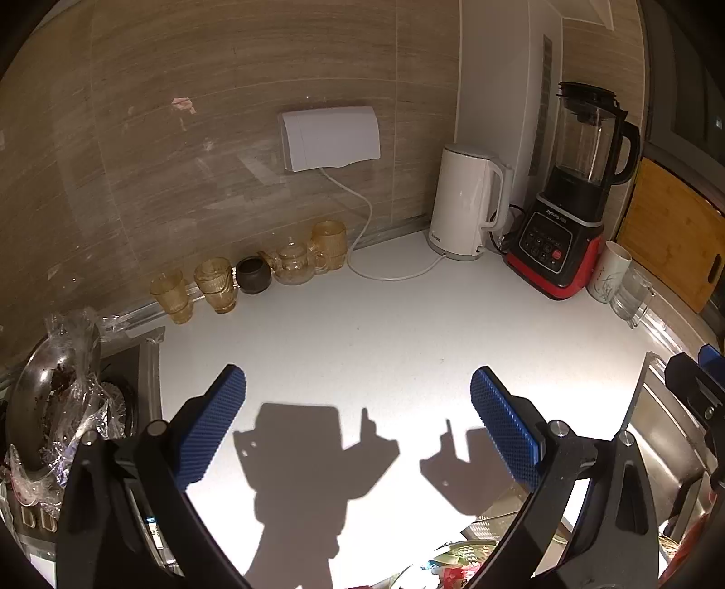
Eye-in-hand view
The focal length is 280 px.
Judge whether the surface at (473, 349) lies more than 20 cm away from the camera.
yes
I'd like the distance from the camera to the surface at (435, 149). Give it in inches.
25
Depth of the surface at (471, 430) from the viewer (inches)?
13
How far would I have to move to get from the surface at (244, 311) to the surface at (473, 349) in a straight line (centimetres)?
42
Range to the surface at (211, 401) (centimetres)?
8
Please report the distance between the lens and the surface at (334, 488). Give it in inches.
11
